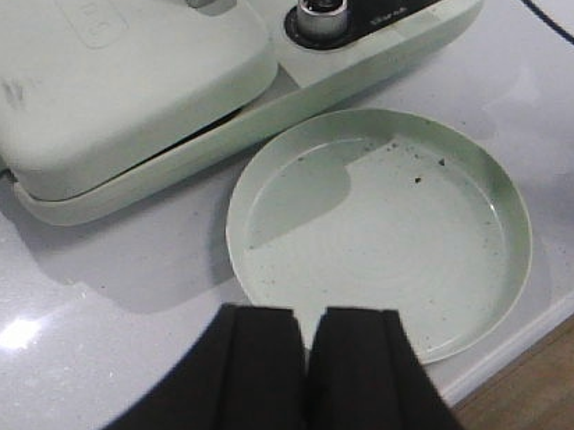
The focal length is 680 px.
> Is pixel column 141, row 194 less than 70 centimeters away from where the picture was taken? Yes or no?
yes
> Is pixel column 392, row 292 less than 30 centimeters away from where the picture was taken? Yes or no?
no
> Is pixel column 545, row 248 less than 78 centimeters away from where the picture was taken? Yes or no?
yes
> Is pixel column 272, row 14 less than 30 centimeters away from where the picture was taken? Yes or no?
no
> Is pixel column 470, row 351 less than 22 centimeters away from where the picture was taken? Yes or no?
no
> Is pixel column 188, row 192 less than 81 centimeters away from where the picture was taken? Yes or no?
yes
